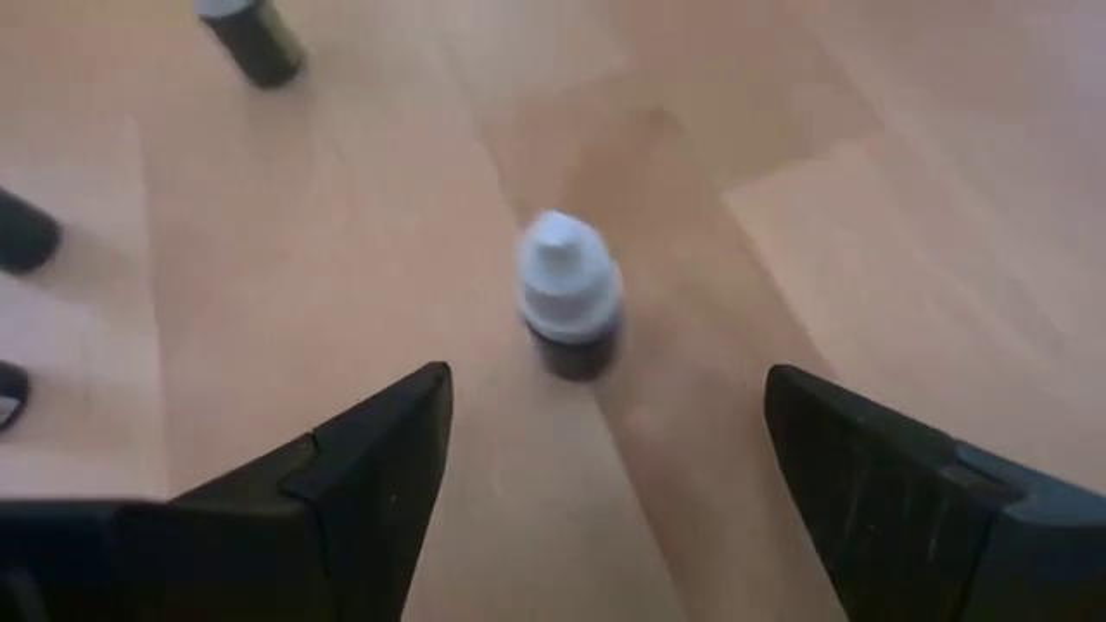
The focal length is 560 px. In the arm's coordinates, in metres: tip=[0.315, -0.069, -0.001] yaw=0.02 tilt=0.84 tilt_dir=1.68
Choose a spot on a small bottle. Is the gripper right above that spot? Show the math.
Small bottle: pixel (571, 277)
Going straight down, the gripper lands at: (605, 413)
Offset right in the picture ≈ -0.004 m
Offset up in the picture ≈ 0.008 m
Picture right, in the arm's axes = (cos(yaw), sin(yaw)) = (cos(0.02), sin(0.02)) = (1.000, 0.020)
Picture up, in the arm's axes = (-sin(yaw), cos(yaw)) = (-0.020, 1.000)
Move = offset right × picture right + offset up × picture up = -0.004 × (1.000, 0.020) + 0.008 × (-0.020, 1.000) = (-0.004, 0.008) m
New position = tip + move = (0.315, -0.069) + (-0.004, 0.008) = (0.311, -0.061) m
Length of the move = √((-0.004)² + 0.008²) = 0.009 m
Lined up (within 0.02 m)? 0.009 < 0.02, so yes
